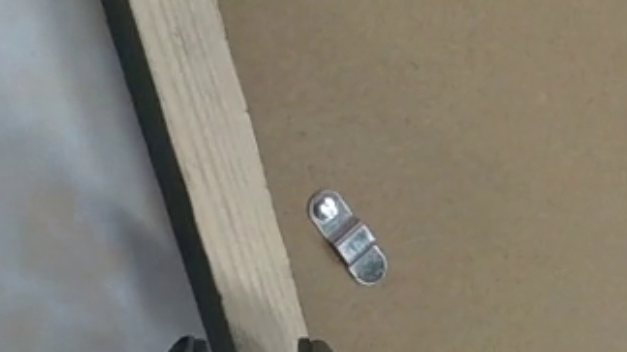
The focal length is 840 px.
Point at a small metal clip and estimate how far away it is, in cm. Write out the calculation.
Location: (337, 223)
Edge pixels: (317, 194), (380, 278)
Span in the image = √((380 - 317)² + (278 - 194)²) = 105 px
Physical span ≈ 2.3 cm
Distance = focal length · physical span / span in the image = 840 · 2.3 / 105 = 18.4 cm
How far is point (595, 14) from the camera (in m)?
0.190
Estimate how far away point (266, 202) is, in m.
0.162
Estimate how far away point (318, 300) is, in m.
0.177
